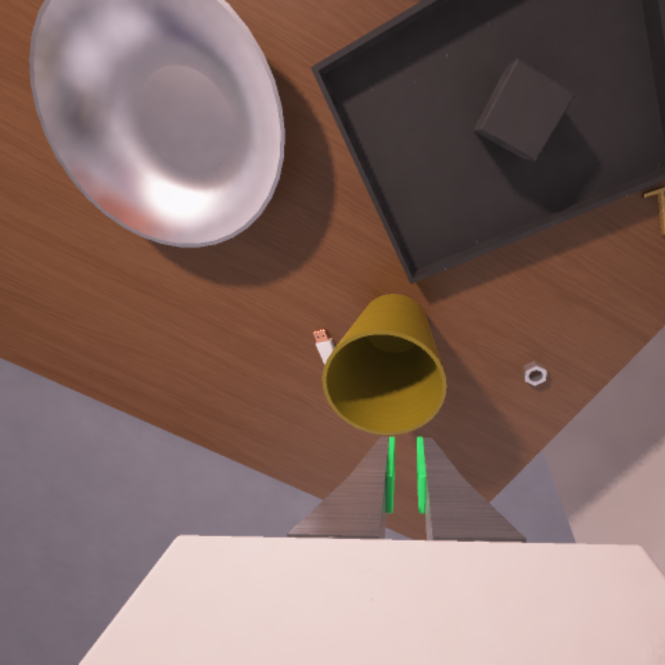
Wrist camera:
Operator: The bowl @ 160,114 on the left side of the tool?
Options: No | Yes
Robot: Yes
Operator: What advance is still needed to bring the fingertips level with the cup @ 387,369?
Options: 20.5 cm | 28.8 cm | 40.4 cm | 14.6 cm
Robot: 20.5 cm
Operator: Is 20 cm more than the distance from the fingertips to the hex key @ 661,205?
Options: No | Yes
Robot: No
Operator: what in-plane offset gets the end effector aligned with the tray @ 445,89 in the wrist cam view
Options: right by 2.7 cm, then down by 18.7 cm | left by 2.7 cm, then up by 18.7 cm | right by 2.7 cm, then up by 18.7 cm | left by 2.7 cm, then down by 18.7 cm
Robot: right by 2.7 cm, then up by 18.7 cm
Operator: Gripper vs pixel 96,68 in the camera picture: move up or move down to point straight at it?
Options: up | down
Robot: up
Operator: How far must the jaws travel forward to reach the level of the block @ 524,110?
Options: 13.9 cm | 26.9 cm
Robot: 13.9 cm
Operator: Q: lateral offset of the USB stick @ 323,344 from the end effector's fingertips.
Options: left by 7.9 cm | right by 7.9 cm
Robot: left by 7.9 cm
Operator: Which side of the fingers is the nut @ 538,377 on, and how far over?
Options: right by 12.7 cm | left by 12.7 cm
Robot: right by 12.7 cm
